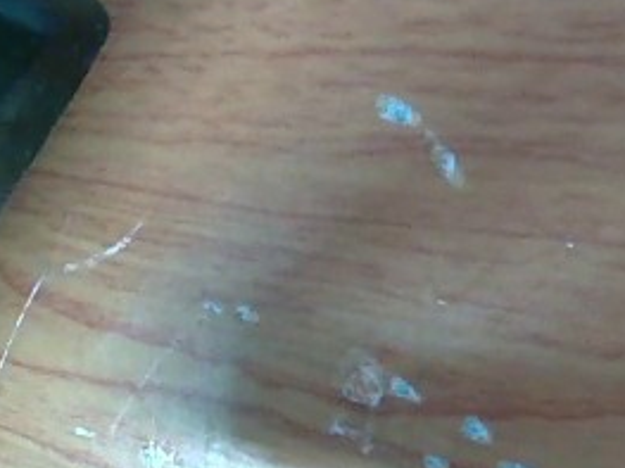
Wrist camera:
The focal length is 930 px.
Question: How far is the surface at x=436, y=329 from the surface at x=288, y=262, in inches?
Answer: 0.7 in

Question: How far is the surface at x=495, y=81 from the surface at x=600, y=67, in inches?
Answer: 0.3 in

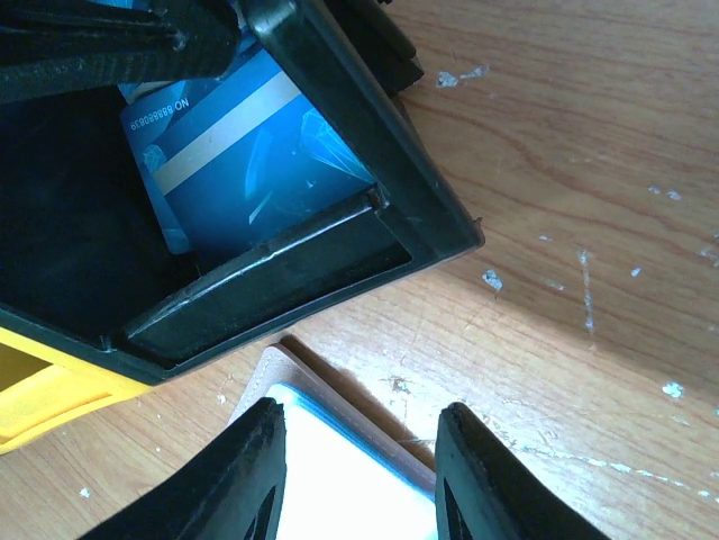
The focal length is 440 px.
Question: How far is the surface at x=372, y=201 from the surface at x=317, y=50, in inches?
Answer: 1.3 in

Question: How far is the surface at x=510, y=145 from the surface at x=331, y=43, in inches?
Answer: 2.9 in

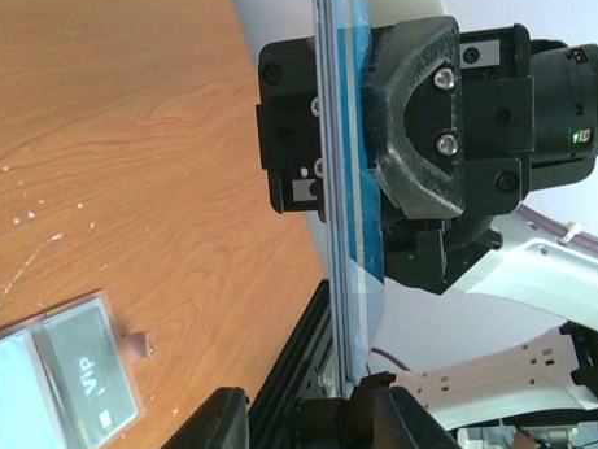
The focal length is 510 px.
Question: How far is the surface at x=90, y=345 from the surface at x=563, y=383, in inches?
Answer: 14.9 in

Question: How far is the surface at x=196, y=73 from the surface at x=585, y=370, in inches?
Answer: 19.4 in

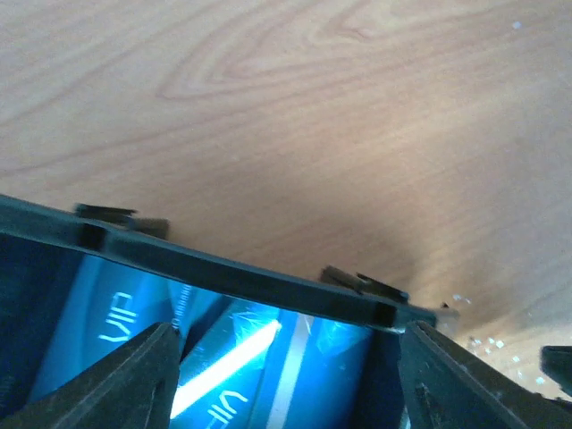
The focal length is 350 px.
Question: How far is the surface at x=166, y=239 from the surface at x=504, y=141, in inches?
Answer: 7.5 in

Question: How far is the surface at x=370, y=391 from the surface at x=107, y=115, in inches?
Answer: 7.4 in

